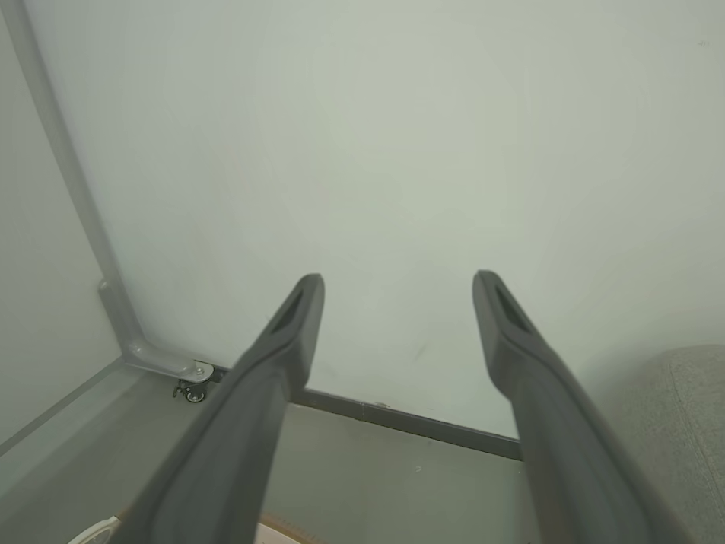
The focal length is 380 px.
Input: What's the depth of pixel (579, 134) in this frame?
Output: 14.6 inches.
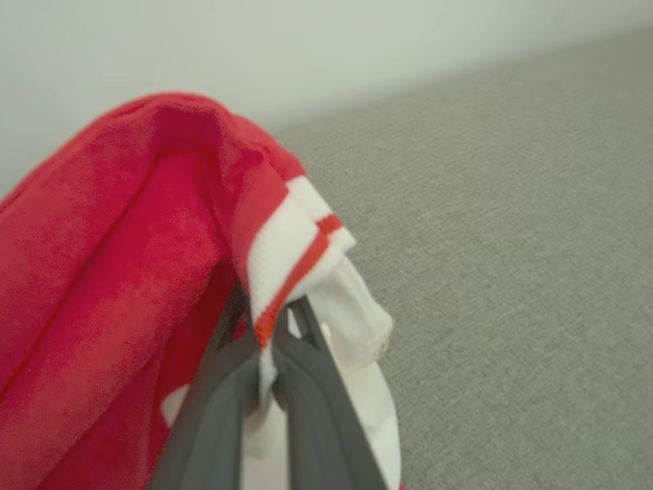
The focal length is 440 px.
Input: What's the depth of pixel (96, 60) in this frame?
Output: 10.0 inches.
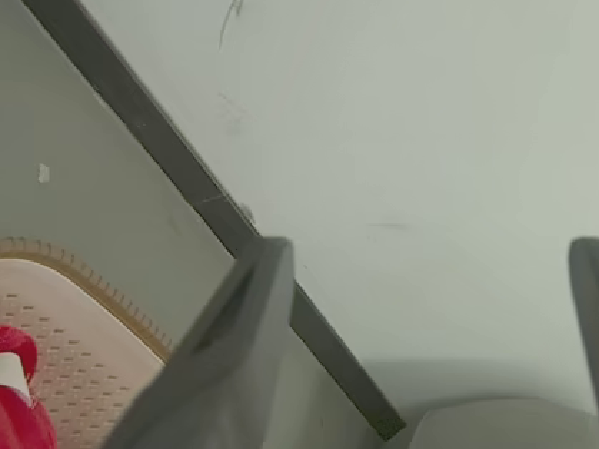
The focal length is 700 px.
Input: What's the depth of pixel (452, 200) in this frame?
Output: 27.0 inches.
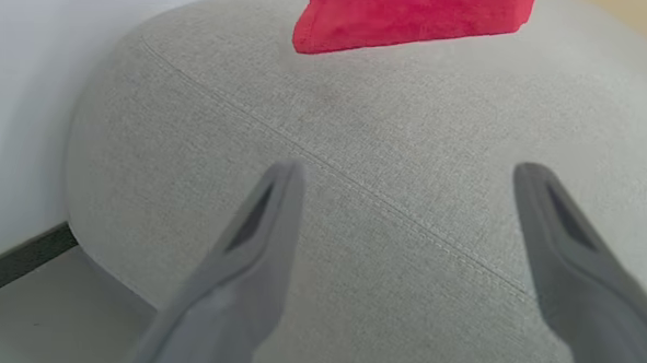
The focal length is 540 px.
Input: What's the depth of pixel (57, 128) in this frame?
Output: 22.9 inches.
